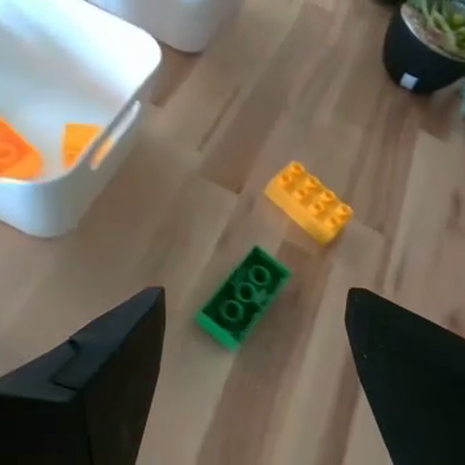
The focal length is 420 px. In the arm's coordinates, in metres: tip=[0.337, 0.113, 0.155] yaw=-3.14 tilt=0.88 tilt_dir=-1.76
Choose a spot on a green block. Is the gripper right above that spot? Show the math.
Green block: pixel (229, 315)
Spot straight below the gripper: (179, 401)
Gap right in the image ≈ 0.026 m
Gap up in the image ≈ 0.050 m
Image right, in the arm's axes = (cos(yaw), sin(yaw)) = (cos(-3.14), sin(-3.14)) = (-1.000, -0.002)
Image up, in the arm's axes = (-sin(yaw), cos(yaw)) = (0.002, -1.000)
Move = gap right × image right + gap up × image up = 0.026 × (-1.000, -0.002) + 0.050 × (0.002, -1.000) = (-0.026, -0.050) m
Target = tip + move = (0.337, 0.113) + (-0.026, -0.050) = (0.311, 0.063) m
Length of the move = √((-0.026)² + (-0.050)²) = 0.056 m
Lined up (within 0.02 m)? 0.056 ≥ 0.02, so no
